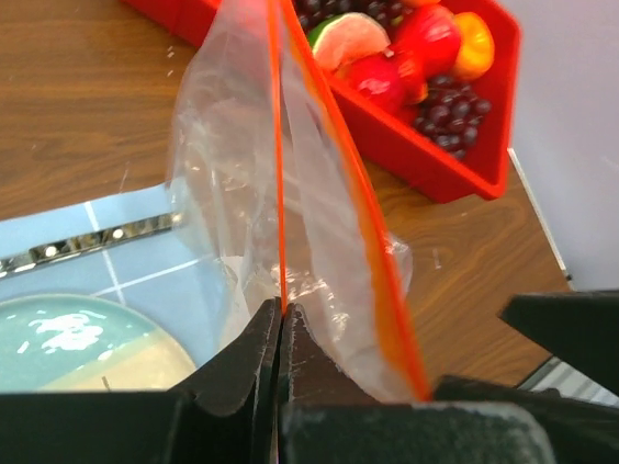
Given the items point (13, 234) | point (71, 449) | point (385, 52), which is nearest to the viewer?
point (71, 449)

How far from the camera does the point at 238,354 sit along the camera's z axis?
9.7cm

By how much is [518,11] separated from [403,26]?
23.7cm

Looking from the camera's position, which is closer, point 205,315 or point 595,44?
point 205,315

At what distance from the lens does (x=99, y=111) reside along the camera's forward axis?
351 mm

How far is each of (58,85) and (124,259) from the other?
0.152 meters

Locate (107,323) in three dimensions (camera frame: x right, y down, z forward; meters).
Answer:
(-0.145, 0.065, 0.303)

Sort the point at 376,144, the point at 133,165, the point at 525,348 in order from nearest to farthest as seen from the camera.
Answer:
the point at 133,165
the point at 376,144
the point at 525,348

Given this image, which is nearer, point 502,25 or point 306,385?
point 306,385

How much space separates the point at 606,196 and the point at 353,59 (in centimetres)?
40.8

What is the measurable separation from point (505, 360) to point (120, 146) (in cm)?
46.9

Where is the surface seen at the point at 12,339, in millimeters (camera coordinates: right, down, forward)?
(-194, 70, 275)

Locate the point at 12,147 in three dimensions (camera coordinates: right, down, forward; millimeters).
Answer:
(-219, -62, 314)

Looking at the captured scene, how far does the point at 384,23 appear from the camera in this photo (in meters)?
0.509

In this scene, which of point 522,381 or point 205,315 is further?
point 522,381

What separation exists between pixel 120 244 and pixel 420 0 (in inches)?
16.76

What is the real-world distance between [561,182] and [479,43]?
24.9 cm

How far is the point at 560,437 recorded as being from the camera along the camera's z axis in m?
0.108

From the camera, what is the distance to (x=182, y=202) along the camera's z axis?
0.342 m

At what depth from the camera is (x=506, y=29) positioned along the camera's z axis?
56.3 cm

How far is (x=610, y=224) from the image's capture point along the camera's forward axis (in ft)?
1.962

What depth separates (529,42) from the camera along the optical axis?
620mm

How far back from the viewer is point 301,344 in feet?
0.349
